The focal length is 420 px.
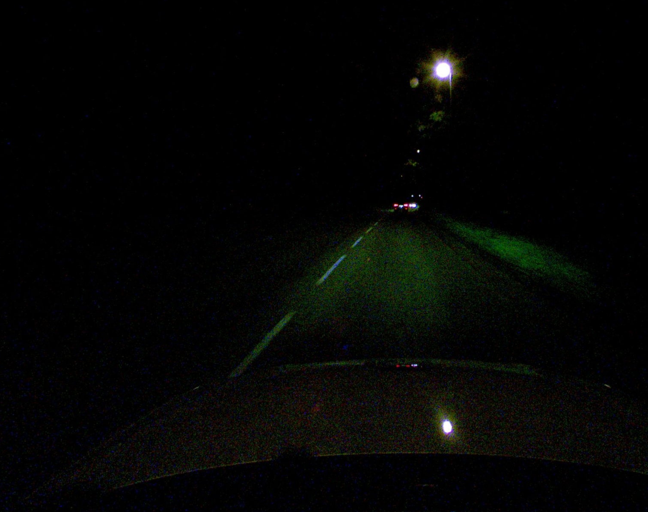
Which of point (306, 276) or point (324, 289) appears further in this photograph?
point (306, 276)

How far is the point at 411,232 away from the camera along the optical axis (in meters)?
19.0

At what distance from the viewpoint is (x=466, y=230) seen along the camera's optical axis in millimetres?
13091

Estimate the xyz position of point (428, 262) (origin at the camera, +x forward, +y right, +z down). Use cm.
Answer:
(1003, 254, 18)

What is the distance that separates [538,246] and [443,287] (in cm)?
201

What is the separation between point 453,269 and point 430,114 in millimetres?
19908

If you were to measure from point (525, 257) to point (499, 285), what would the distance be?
91 centimetres

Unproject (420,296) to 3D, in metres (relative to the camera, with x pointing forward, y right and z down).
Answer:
(6.57, 1.53, 0.64)

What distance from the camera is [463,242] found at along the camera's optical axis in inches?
537

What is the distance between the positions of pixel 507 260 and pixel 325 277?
386 centimetres

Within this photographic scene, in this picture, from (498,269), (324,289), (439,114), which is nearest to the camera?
(324,289)

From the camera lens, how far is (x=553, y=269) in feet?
19.9

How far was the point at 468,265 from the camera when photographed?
30.6ft

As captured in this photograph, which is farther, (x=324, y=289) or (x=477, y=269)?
(x=477, y=269)

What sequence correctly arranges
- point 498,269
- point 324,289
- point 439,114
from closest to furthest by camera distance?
point 324,289 < point 498,269 < point 439,114

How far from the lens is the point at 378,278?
8.09 meters

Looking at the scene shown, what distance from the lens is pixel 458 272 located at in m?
8.57

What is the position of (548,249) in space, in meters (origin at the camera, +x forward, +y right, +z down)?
(6.70, 3.82, -0.07)

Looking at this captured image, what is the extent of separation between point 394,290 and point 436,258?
4.04 metres

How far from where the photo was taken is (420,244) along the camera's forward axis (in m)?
14.0

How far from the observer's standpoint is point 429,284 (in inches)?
292

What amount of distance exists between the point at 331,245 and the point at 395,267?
5.03 meters

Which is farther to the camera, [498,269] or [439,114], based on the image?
[439,114]
